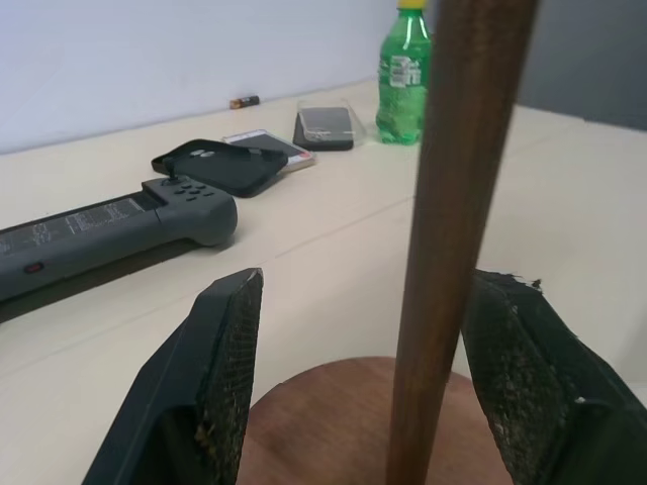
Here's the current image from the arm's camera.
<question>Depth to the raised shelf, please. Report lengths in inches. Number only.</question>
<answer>no raised shelf in this image</answer>
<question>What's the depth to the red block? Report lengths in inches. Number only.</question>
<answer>not found</answer>
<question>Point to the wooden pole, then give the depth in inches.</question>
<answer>(454, 231), 2.6 inches</answer>
